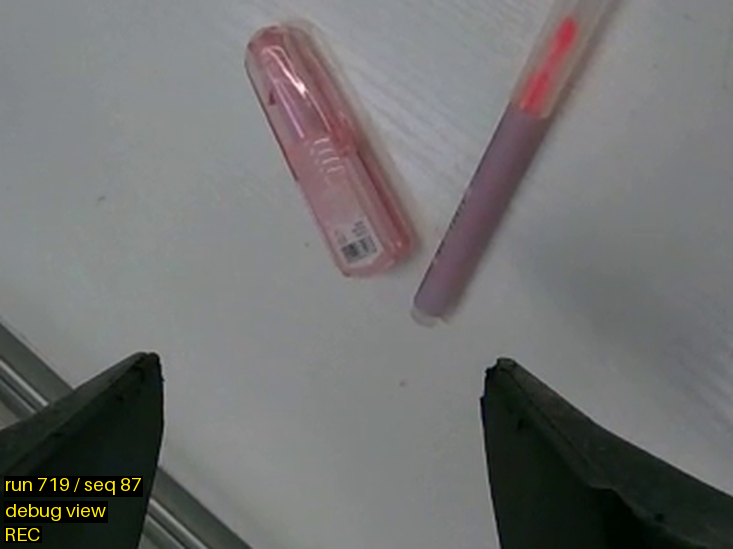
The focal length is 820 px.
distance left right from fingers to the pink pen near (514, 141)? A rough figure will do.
right: 5 centimeters

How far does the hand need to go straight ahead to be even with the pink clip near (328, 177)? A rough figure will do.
~11 centimeters

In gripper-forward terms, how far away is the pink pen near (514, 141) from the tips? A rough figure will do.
~9 centimeters

